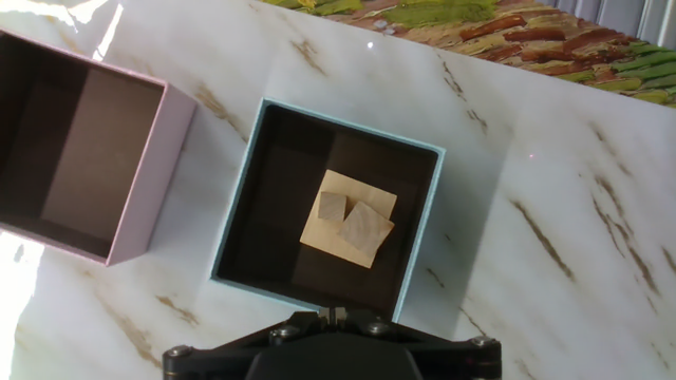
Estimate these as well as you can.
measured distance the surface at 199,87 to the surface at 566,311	0.38 m
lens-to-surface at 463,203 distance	0.42 m
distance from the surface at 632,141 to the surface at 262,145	0.33 m
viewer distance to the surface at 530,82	0.43 m
